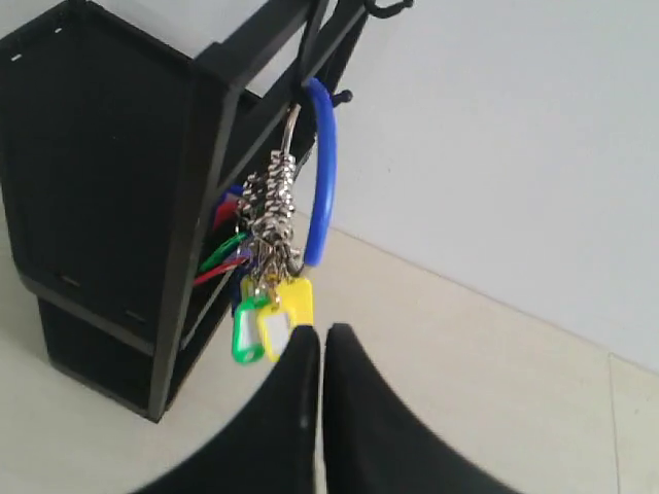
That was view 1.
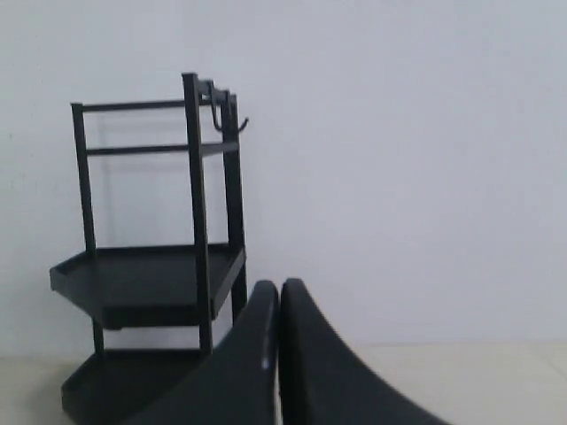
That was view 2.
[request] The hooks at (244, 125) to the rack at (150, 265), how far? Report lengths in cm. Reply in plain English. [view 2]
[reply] Straight-line distance, the hooks at (244, 125) to the rack at (150, 265): 23.7 centimeters.
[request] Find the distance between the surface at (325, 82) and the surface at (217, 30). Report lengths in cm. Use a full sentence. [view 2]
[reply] From the surface at (325, 82) to the surface at (217, 30) it is 17.3 centimeters.
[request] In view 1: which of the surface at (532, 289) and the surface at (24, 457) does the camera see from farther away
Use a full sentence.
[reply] Of the surface at (532, 289) and the surface at (24, 457), the one sitting further away is the surface at (532, 289).
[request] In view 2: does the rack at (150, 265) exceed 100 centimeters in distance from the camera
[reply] no
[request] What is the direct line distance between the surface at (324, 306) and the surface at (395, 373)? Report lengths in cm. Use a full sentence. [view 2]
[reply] The actual distance between the surface at (324, 306) and the surface at (395, 373) is close to 13.9 centimeters.
